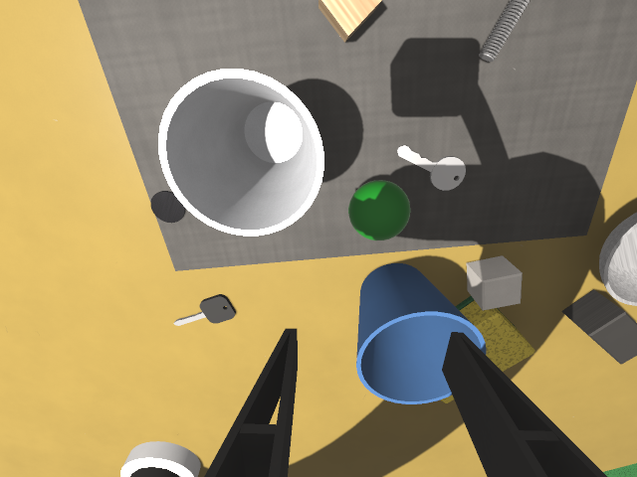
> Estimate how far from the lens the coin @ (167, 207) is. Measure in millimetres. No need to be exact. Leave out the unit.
231
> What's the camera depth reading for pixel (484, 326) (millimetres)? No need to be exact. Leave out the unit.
245
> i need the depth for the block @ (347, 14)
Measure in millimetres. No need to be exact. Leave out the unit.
160
